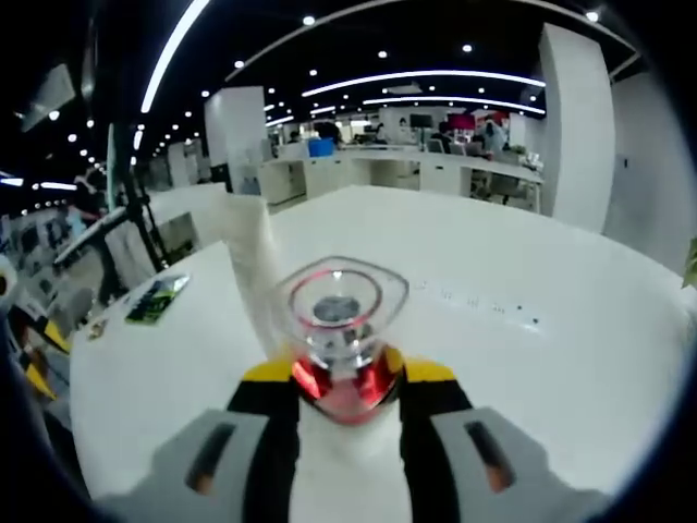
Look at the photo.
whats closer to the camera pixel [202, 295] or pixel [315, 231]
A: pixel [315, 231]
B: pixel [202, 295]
B

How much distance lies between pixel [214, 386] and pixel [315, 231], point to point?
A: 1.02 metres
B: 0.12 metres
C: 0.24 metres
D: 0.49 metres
D

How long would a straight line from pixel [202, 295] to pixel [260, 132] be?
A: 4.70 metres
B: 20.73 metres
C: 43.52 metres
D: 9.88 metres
A

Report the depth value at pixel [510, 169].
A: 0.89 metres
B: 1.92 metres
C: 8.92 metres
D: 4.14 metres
B

